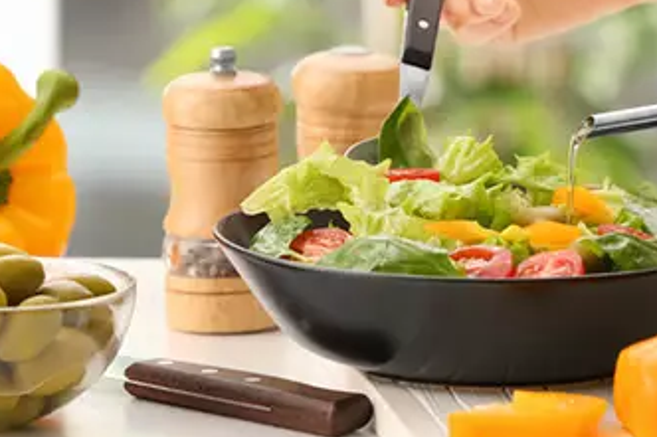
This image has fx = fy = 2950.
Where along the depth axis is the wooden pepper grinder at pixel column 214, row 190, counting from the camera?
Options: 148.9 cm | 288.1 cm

148.9 cm

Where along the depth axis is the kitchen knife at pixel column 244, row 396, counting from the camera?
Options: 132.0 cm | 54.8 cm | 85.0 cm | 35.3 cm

132.0 cm

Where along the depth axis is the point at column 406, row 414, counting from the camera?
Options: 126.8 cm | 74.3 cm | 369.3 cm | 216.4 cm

126.8 cm

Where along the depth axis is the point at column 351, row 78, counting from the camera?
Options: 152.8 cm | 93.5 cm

152.8 cm

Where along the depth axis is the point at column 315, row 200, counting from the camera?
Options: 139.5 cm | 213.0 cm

139.5 cm

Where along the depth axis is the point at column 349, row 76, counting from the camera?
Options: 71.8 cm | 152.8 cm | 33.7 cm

152.8 cm

